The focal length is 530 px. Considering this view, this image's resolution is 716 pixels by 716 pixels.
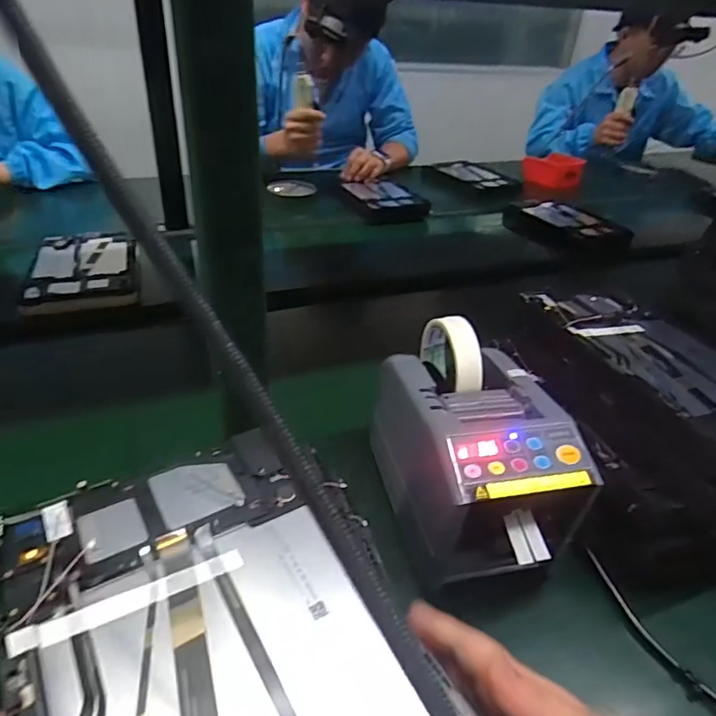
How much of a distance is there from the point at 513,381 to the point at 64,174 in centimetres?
119.8

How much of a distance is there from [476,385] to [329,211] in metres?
1.121

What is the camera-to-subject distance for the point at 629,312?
55.0 centimetres

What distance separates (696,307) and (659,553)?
0.974 ft

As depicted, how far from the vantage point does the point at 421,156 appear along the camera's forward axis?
7.107 ft

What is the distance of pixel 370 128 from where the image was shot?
5.208 ft

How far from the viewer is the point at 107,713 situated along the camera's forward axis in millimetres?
197

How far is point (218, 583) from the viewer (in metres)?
0.244

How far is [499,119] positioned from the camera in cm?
189.2

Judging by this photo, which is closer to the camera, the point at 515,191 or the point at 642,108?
the point at 515,191

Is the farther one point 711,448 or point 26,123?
point 26,123

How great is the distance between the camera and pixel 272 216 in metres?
1.448

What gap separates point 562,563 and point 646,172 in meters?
1.559

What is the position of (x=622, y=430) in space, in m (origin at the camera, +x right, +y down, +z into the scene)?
(0.220, 0.061, 0.441)

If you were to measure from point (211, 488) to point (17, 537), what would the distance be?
0.092 meters

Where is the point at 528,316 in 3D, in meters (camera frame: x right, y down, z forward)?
(0.170, -0.042, 0.530)

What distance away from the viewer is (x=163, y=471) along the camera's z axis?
298 mm

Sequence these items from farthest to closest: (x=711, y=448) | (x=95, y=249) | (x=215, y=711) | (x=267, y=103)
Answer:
(x=267, y=103) > (x=95, y=249) > (x=711, y=448) > (x=215, y=711)

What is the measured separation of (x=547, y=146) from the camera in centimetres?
170.1

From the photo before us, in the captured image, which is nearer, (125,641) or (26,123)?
(125,641)

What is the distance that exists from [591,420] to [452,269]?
3.266 ft

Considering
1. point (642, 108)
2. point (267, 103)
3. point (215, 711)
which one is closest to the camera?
point (215, 711)

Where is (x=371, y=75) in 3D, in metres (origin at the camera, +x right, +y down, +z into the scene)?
(0.039, -0.785, 1.473)
